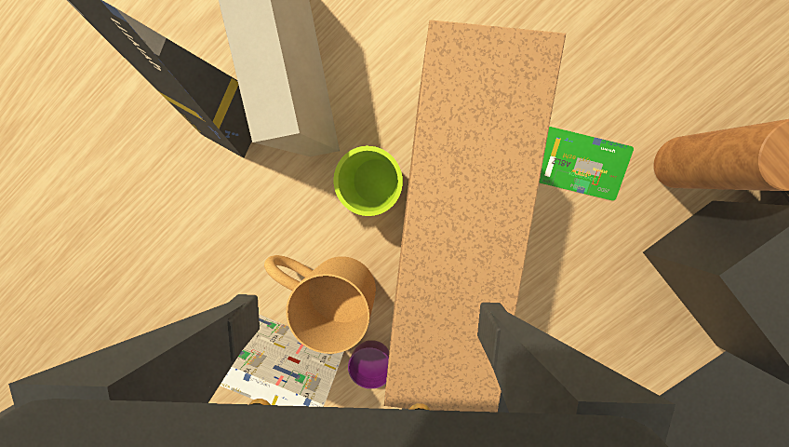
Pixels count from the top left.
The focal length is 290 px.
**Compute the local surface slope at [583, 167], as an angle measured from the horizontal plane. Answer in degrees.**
0

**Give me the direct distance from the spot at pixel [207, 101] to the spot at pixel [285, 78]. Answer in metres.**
0.080

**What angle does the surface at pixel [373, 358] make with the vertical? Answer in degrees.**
90

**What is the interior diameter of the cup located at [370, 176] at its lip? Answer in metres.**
0.049

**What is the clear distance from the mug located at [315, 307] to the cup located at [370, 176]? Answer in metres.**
0.055

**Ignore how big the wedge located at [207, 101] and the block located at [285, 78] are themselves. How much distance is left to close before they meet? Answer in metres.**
0.026

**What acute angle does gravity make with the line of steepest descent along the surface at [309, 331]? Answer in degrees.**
0

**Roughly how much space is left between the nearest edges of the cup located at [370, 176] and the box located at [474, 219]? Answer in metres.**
0.005

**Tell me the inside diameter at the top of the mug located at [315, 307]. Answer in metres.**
0.070

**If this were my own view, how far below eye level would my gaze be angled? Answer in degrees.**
81

